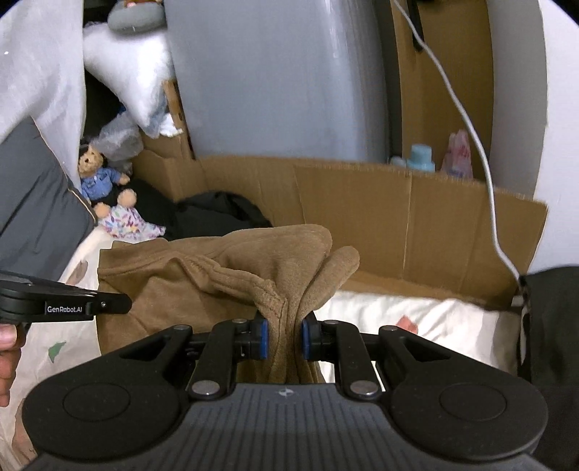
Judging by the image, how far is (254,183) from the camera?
59.2 centimetres

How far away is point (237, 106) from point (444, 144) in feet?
1.711

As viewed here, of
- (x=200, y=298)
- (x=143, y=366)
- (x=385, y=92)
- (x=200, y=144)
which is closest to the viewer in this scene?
(x=143, y=366)

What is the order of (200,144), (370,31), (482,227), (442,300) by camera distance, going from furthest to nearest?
(200,144) > (370,31) > (442,300) > (482,227)

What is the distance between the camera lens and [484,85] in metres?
0.423

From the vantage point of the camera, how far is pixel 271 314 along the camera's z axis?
0.119m

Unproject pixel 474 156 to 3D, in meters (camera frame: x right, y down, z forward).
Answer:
(0.447, -0.215, 0.504)

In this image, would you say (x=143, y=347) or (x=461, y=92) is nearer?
(x=143, y=347)

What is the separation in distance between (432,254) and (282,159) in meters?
0.338

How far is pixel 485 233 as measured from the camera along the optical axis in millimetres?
343

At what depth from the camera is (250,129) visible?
1.827ft

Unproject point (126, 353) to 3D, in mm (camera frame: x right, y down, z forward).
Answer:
(-49, 33, 67)

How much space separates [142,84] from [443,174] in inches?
28.07

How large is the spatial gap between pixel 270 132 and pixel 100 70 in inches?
23.47

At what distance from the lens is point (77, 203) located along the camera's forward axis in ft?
1.892

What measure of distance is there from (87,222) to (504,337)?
97.7 centimetres

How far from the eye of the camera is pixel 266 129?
0.537m

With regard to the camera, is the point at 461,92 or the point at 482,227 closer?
the point at 482,227

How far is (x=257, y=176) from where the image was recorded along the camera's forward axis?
0.576 meters

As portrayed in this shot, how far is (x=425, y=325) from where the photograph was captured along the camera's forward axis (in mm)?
374

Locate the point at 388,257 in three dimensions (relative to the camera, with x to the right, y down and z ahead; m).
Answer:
(0.191, 0.021, 0.487)

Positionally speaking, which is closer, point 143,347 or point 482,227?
point 143,347

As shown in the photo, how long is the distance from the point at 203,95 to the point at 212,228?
332 millimetres
